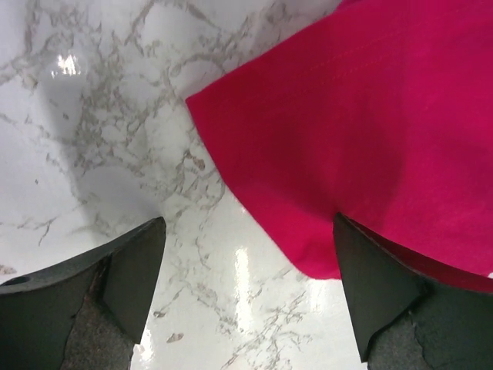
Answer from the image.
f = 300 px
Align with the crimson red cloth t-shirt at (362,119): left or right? Right
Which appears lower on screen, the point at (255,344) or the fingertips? The point at (255,344)
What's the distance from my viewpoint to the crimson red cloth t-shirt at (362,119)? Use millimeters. 152 millimetres
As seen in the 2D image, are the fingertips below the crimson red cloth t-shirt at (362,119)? Yes
